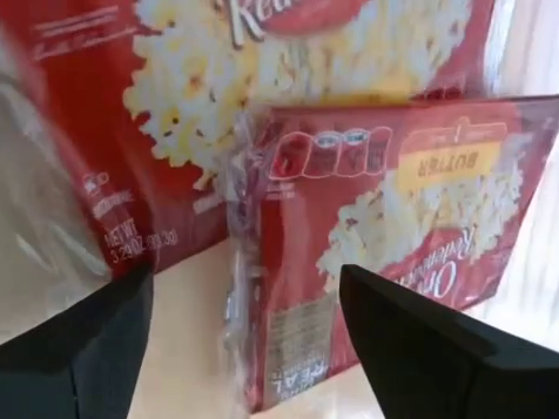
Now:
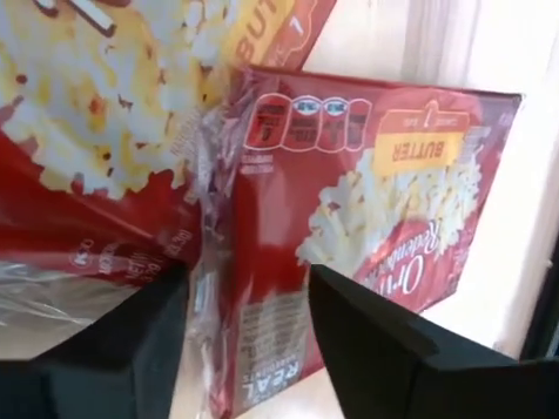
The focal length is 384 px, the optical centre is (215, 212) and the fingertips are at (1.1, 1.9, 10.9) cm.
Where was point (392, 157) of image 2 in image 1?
[418, 173]
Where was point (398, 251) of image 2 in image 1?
[428, 259]
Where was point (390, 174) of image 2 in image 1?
[416, 188]
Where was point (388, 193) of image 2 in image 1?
[414, 206]
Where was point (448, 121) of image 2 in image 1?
[481, 133]
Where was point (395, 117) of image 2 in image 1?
[420, 137]
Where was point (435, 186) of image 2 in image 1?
[468, 195]
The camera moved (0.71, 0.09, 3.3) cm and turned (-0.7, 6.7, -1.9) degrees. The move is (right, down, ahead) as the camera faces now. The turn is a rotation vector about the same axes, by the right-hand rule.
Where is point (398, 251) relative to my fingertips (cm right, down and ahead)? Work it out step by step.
In image 1: (428, 259)
Lens distortion: too large to triangulate
Depth by eye ≈ 15.7 cm
Right of the camera = (x − centre x) × depth / focal length = (398 − 215) × 15.7 / 384 = 7.5 cm
Down from the camera = (y − centre y) × depth / focal length = (251 − 212) × 15.7 / 384 = 1.6 cm
From the fingertips = (right, down, depth) − fingertips = (7.5, 1.6, 15.7) − (1.1, 1.9, 10.9) = (6.4, -0.3, 4.8) cm
Between the fingers? no
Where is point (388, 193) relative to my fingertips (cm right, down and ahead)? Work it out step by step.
In image 1: (414, 206)
Lens distortion: too large to triangulate
Depth by eye ≈ 13.8 cm
Right of the camera = (x − centre x) × depth / focal length = (388 − 215) × 13.8 / 384 = 6.2 cm
Down from the camera = (y − centre y) × depth / focal length = (193 − 212) × 13.8 / 384 = -0.7 cm
From the fingertips = (right, down, depth) − fingertips = (6.2, -0.7, 13.8) − (1.1, 1.9, 10.9) = (5.1, -2.6, 2.9) cm
Between the fingers? no
